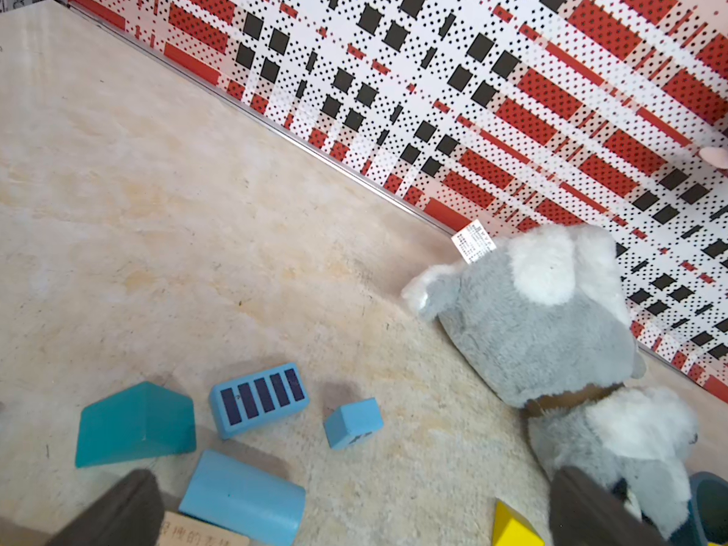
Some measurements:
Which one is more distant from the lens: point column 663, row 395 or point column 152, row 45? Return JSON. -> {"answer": "point column 152, row 45"}
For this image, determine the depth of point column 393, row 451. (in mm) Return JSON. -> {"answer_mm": 300}
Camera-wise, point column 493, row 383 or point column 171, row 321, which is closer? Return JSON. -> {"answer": "point column 171, row 321"}
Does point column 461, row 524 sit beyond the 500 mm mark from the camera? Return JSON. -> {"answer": false}
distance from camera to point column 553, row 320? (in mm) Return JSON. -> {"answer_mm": 319}
